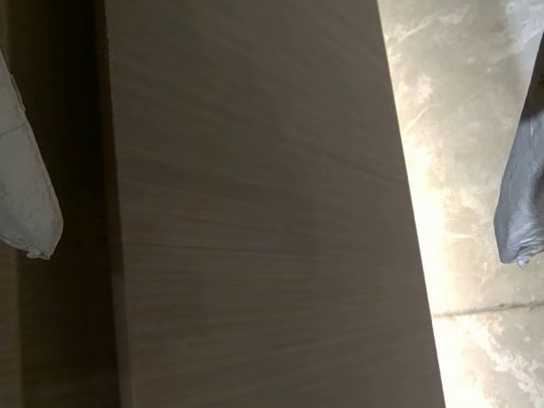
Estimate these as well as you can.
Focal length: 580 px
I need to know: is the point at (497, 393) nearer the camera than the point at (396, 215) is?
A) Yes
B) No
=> B
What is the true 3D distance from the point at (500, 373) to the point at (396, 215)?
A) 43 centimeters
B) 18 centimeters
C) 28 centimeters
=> C
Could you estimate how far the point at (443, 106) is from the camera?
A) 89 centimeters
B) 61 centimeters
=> B
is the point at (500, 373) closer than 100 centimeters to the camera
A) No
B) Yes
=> B
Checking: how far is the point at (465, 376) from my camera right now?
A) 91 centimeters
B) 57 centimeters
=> B
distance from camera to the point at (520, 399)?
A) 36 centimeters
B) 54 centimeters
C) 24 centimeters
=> B
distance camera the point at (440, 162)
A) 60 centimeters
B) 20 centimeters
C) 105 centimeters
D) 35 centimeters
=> A
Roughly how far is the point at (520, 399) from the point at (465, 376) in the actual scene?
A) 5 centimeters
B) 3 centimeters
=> A
